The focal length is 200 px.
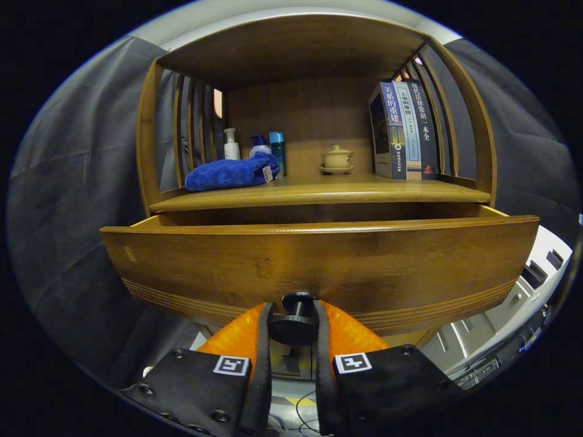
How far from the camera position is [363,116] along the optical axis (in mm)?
503

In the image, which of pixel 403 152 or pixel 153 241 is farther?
pixel 403 152

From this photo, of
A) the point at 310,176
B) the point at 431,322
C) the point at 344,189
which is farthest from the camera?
the point at 310,176

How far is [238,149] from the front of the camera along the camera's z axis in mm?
561

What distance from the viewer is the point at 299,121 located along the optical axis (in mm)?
546

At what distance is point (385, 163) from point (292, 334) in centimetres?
42.4

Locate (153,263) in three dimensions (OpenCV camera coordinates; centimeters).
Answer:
(-14.5, 5.3, 16.8)

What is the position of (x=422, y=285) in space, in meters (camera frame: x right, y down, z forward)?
(0.108, 0.062, 0.129)

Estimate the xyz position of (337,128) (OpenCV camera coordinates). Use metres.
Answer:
(0.136, -0.313, 0.532)

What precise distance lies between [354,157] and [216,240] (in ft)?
1.73

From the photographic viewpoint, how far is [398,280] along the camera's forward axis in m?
0.13

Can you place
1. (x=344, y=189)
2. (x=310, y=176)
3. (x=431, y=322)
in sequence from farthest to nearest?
1. (x=310, y=176)
2. (x=344, y=189)
3. (x=431, y=322)

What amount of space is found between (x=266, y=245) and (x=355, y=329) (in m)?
0.09

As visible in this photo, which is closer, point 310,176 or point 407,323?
point 407,323

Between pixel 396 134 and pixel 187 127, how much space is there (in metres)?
0.47

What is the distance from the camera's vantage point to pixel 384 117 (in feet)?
1.14

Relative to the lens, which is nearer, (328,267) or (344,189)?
(328,267)

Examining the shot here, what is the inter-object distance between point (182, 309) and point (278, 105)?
647 mm

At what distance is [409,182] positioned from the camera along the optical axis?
11.83 inches

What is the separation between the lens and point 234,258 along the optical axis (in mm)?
145

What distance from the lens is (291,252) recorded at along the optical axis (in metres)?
0.14

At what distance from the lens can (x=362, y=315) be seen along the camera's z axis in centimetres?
14.5

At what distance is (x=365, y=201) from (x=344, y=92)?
0.51 m
